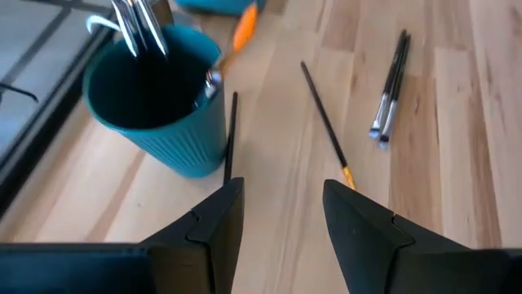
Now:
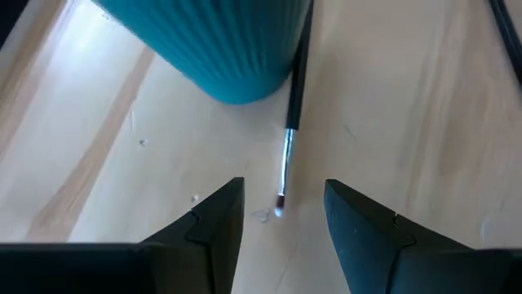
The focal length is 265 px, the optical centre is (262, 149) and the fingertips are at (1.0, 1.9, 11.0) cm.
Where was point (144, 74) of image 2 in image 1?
[139, 166]
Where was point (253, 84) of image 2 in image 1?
[204, 166]
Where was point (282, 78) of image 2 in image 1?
[219, 163]
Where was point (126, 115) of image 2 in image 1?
[128, 190]
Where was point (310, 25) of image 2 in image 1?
[234, 132]
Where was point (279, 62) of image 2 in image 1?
[216, 154]
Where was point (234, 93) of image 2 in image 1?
[194, 172]
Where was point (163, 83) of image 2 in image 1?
[151, 171]
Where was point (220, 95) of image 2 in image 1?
[186, 174]
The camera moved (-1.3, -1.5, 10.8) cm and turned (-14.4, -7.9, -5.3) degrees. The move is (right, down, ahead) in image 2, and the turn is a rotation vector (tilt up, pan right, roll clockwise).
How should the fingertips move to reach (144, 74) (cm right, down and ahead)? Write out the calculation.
Match in image 1: (139, 166)
Lens distortion: small
Corrected for the turn = (139, 166) rotated by (14.4, 7.9, 5.3) degrees = (181, 90)
Parallax in x = 181 - 144 = 37 px
Pixels from centre = 181 - 262 = -81 px
Depth = (focal length * move right - pixels from centre * move ahead) / parallax = (265 * (-1.3) - (-81) * 10.8) / 37 = (-344.5 - (-874.8)) / 37 = 530.3 / 37 = 14.3 cm
Right of the camera = (x - centre x) * depth / focal length = (144 - 262) * 14.3 / 265 = -6.4 cm
Down from the camera = (y - centre y) * depth / focal length = (74 - 149) * 14.3 / 265 = -4.0 cm
Offset = (right, down, depth) - fingertips = (-6.4, -4.0, 14.3) - (1.0, 1.9, 11.0) = (-7.4, -5.9, 3.3) cm
Between the fingers? no
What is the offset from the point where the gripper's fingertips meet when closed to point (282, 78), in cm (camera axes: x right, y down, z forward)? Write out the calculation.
Match in image 1: (219, 163)
Lens distortion: small
Corrected for the turn = (219, 163) rotated by (14.4, 7.9, 5.3) degrees = (258, 94)
Parallax in x = 258 - 282 = -24 px
Pixels from centre = 258 - 262 = -4 px
Depth = (focal length * move right - pixels from centre * move ahead) / parallax = (265 * (-1.3) - (-4) * 10.8) / (-24) = (-344.5 - (-43.2)) / (-24) = -301.3 / (-24) = 12.6 cm
Right of the camera = (x - centre x) * depth / focal length = (282 - 262) * 12.6 / 265 = 1.0 cm
Down from the camera = (y - centre y) * depth / focal length = (78 - 149) * 12.6 / 265 = -3.4 cm
Offset = (right, down, depth) - fingertips = (1.0, -3.4, 12.6) - (1.0, 1.9, 11.0) = (0.0, -5.3, 1.6) cm
Between the fingers? no
